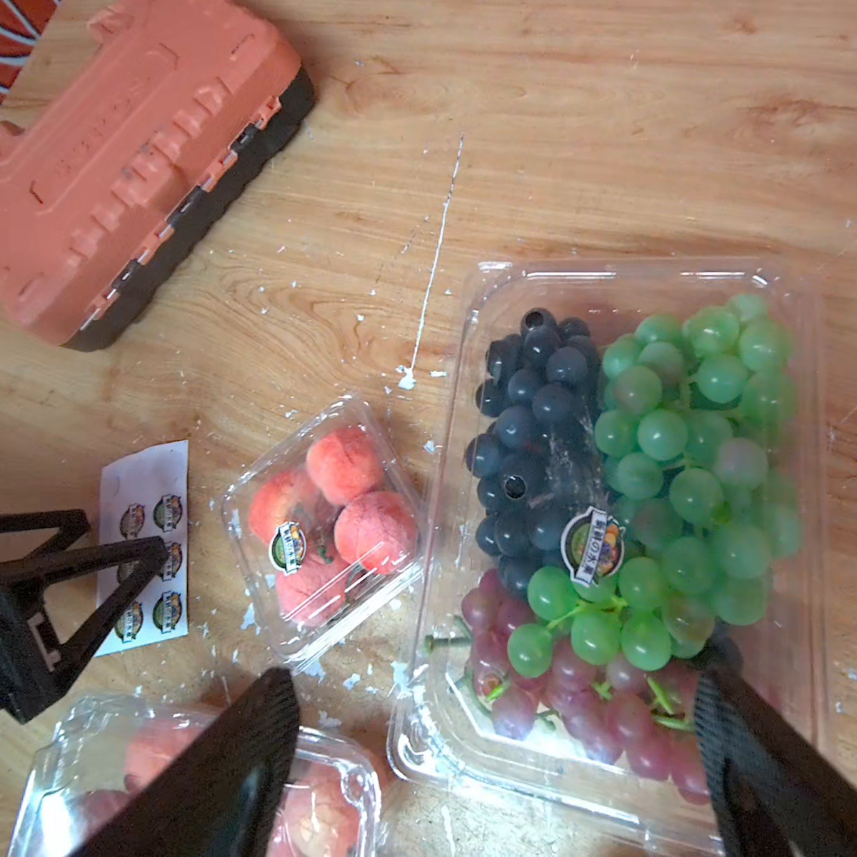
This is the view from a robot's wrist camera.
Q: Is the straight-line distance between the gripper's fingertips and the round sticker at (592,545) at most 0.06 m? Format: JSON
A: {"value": false}
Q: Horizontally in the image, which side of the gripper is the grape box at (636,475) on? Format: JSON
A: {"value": "right"}
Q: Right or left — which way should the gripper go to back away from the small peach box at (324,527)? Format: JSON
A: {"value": "right"}
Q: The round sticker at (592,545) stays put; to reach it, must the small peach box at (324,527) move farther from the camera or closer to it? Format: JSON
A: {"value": "closer"}
